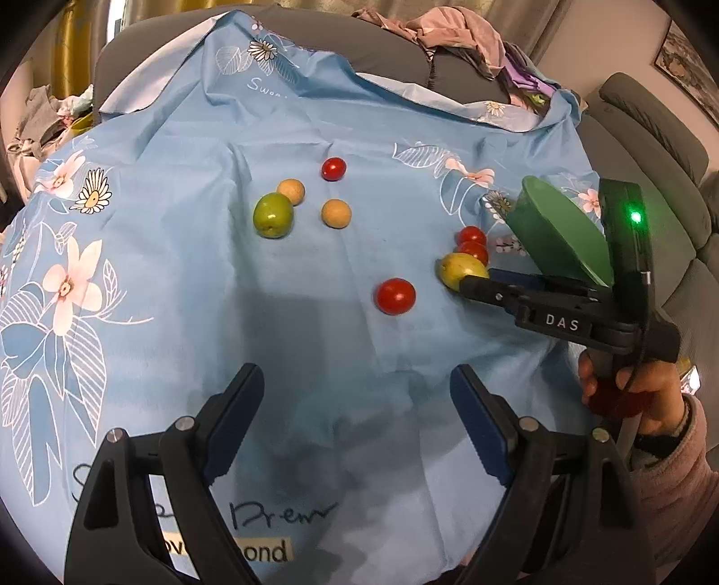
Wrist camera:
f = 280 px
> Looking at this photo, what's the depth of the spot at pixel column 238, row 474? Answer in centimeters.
11.2cm
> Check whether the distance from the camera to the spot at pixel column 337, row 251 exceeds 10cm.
yes
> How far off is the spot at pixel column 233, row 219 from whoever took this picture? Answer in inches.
7.1in
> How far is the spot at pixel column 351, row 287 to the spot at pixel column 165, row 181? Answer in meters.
0.203m
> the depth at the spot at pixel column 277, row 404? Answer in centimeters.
13.3cm
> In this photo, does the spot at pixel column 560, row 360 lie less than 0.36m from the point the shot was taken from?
yes
